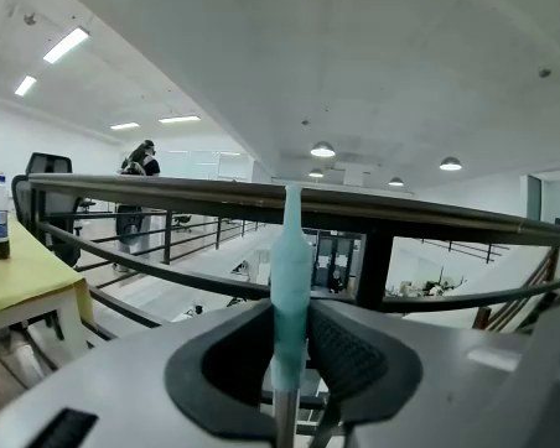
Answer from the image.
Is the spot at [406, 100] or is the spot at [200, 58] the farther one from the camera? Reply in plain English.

That's the spot at [406, 100].

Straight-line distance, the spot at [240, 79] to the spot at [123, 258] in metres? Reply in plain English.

Best guess: 2.96 m.

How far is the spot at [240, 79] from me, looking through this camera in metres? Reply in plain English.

The depth is 2.35 m.

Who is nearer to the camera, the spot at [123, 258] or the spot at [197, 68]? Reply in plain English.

The spot at [123, 258], it seems.

